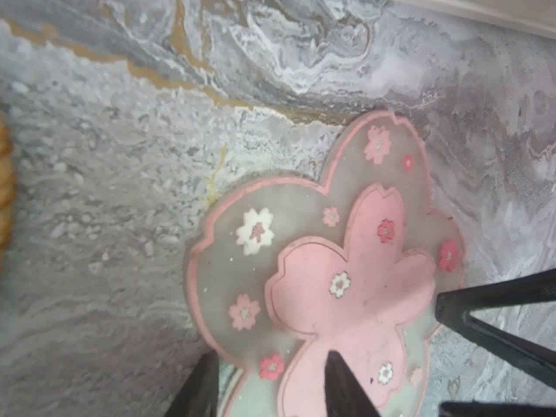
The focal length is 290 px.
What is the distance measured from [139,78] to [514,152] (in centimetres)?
22.2

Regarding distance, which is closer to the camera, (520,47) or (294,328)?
(294,328)

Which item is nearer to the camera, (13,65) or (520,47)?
(13,65)

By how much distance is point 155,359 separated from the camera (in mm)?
89

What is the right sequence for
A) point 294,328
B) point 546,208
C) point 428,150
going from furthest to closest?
point 546,208
point 428,150
point 294,328

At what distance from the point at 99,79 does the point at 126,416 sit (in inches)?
3.49

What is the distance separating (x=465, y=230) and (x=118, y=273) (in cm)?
17.7

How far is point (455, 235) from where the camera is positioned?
167 mm

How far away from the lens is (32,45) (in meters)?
0.07

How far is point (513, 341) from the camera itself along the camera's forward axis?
0.492 feet

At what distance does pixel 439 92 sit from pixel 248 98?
0.340 feet

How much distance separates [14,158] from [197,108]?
0.148ft

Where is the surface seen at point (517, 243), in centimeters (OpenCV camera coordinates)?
(16.7, 2.3, 20.9)

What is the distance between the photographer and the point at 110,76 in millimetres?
74

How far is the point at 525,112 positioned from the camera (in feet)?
0.63

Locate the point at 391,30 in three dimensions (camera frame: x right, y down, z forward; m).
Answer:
(0.047, -0.070, 0.122)

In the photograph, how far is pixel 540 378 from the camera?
14.7cm

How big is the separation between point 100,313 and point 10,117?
0.164 feet

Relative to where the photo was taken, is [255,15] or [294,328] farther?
[294,328]

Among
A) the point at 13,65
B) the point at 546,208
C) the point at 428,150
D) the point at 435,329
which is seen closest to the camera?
the point at 13,65

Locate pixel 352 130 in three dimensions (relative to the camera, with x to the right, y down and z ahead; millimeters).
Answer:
(30, -29, 117)

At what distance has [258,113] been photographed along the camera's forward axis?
0.10 meters

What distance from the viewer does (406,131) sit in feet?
0.44
